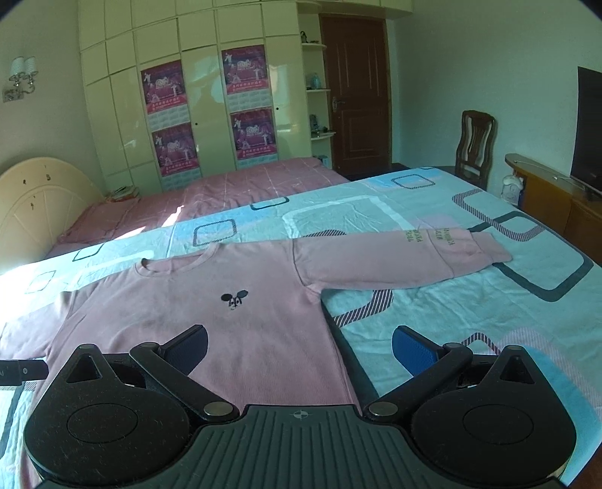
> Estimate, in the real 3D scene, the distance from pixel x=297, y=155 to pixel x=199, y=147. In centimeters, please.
roughly 97.2cm
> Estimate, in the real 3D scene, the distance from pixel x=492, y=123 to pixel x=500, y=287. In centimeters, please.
roughly 217.5cm
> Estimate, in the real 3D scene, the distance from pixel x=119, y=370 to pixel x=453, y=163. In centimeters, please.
roughly 302.0cm
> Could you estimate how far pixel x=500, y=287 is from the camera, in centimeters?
roughly 37.8cm
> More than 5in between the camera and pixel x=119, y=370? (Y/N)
N
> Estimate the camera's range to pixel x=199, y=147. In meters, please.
roughly 2.363m
